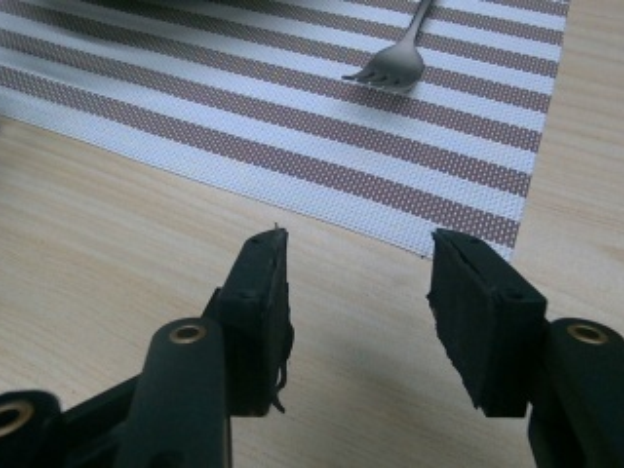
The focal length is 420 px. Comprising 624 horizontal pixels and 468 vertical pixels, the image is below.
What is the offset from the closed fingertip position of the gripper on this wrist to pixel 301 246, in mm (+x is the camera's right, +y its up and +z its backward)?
(-15, 4, -40)

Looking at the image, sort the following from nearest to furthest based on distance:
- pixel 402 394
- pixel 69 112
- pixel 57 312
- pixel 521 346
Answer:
pixel 521 346, pixel 402 394, pixel 57 312, pixel 69 112

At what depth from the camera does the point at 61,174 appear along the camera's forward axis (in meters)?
0.176

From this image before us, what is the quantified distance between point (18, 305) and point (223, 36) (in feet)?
0.493

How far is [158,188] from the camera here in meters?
0.169

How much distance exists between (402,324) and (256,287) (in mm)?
77

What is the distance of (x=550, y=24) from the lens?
0.200 meters

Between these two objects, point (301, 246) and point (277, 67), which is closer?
point (301, 246)

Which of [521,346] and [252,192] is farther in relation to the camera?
[252,192]

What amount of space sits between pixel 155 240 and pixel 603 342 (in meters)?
0.140

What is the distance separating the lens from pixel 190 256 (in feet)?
0.502

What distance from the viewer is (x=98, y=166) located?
0.176 metres

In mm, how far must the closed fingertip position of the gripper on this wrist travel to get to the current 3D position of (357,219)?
45

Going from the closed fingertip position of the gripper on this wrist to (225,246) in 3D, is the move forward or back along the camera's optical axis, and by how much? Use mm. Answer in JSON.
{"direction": "forward", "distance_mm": 42}

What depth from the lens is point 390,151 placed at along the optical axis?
0.555 ft

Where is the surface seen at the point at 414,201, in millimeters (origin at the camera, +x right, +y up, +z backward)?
(38, 12, -157)

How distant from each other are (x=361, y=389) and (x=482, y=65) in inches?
5.97

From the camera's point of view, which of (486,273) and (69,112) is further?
(69,112)

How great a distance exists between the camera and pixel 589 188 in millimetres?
155

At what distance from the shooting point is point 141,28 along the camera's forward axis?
0.719 ft

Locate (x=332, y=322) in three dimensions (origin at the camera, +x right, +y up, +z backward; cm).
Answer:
(0.7, -2.9, -13.8)

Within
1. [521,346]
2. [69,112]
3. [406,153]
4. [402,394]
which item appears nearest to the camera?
[521,346]

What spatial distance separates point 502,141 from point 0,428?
0.174 m

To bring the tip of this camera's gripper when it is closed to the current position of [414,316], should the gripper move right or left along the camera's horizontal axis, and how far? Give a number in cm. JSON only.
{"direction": "right", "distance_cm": 2.2}

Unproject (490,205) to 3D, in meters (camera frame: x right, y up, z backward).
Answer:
(0.066, 0.010, -0.154)

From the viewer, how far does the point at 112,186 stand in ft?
0.561

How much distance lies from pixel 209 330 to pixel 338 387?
0.235 feet
